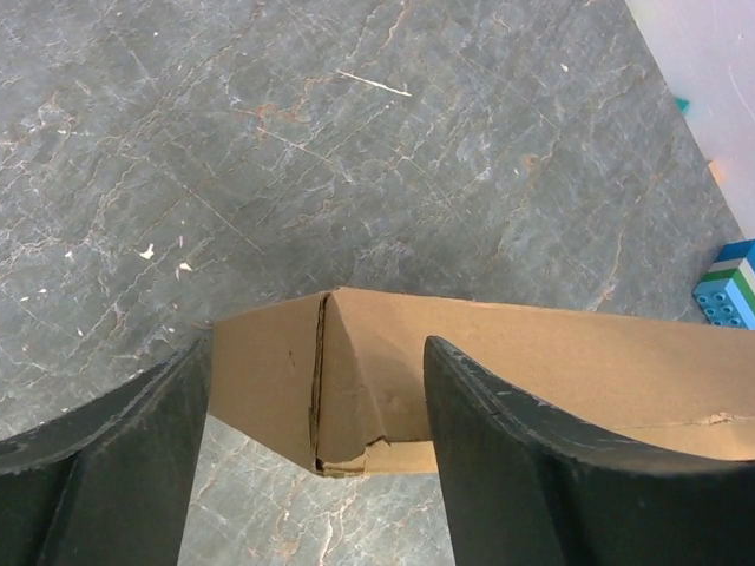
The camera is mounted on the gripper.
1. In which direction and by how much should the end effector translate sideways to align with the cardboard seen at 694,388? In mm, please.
153 mm to the right
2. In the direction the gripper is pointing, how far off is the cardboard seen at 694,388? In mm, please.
16 mm
